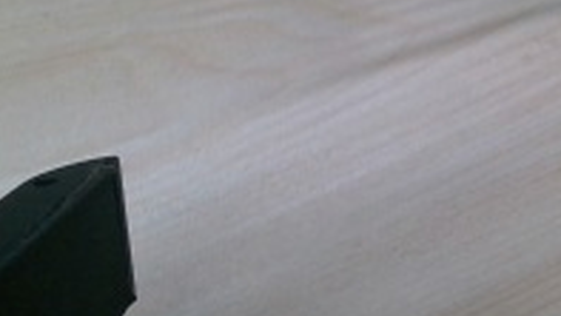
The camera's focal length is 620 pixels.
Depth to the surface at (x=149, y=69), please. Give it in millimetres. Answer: 162
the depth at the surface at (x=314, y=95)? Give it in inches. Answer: 6.2
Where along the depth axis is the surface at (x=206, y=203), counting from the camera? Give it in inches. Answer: 5.7
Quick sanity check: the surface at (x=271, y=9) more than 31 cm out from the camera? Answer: no
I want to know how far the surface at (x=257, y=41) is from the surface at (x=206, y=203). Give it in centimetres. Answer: 4.8
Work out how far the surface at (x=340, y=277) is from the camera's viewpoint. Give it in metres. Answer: 0.135
